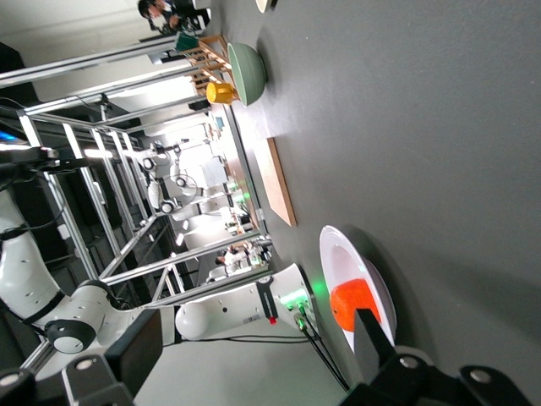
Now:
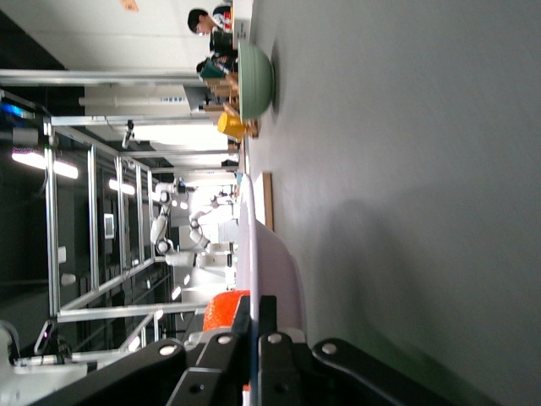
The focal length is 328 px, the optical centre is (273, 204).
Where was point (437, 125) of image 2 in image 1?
[389, 169]
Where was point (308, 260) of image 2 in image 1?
[328, 208]
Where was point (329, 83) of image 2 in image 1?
[327, 113]
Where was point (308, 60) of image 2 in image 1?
[306, 86]
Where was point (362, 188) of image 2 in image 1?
[359, 179]
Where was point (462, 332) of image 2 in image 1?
[407, 240]
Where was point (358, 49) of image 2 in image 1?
[347, 111]
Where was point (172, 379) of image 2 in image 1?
on the gripper
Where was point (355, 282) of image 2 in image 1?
[363, 222]
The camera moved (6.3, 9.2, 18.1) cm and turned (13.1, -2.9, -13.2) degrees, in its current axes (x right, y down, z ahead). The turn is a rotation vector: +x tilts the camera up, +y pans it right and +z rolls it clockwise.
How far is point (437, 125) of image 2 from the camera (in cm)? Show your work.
In image 1: (389, 169)
Lens distortion: small
Corrected for the turn = (389, 169) rotated by (-13.1, 2.9, 13.2) degrees = (406, 274)
Disparity in y = 274 − 125 = 149 px
Pixels from centre = 274 − 204 = 70 px
Depth = (focal length × move down − pixels from centre × move ahead) ÷ disparity = (328 × 9.2 − 70 × 18.1) ÷ 149 = (3017.6 − 1267) ÷ 149 = 1750.6 ÷ 149 = 11.7 cm
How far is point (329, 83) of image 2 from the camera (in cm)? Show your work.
In image 1: (327, 113)
Lens distortion: small
Corrected for the turn = (327, 113) rotated by (-13.1, 2.9, 13.2) degrees = (353, 205)
Disparity in y = 205 − 83 = 122 px
Pixels from centre = 205 − 204 = 1 px
Depth = (focal length × move down − pixels from centre × move ahead) ÷ disparity = (328 × 9.2 − 1 × 18.1) ÷ 122 = (3017.6 − 18.1) ÷ 122 = 2999.5 ÷ 122 = 24.6 cm
